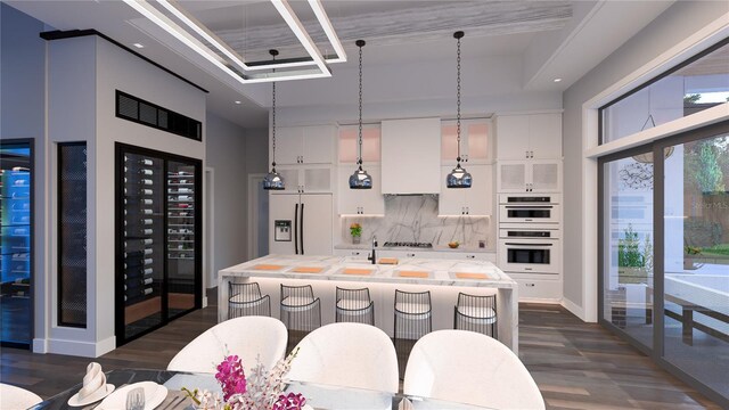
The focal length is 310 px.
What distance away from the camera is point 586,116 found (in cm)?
417

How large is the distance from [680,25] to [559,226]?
9.47ft

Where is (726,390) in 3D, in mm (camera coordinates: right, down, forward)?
(2855, 1461, 2422)

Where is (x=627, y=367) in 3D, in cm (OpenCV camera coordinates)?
(258, 159, 301)

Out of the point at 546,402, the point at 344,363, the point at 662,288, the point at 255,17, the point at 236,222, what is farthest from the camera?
the point at 236,222

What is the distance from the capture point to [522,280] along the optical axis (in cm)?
489

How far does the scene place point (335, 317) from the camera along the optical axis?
353 centimetres

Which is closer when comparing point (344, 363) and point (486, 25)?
point (344, 363)

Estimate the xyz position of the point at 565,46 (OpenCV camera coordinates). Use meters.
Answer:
(2.28, -1.80, 3.47)

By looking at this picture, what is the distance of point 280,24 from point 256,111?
2.17 metres

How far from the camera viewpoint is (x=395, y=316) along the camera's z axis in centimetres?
320

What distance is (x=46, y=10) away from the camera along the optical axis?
2.86 m

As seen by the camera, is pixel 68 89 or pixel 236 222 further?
pixel 236 222

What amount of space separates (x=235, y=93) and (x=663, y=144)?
5.47m

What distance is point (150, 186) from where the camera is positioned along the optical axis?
3939 mm

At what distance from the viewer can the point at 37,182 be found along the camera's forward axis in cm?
332

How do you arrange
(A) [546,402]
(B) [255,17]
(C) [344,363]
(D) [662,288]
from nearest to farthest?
(C) [344,363]
(A) [546,402]
(D) [662,288]
(B) [255,17]

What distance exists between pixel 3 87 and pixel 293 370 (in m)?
4.50

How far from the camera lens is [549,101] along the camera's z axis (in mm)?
4852

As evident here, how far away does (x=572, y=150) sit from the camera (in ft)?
14.9

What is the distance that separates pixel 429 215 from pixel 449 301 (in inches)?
98.3

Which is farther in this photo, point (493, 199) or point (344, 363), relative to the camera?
point (493, 199)

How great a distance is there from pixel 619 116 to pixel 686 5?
1.38m
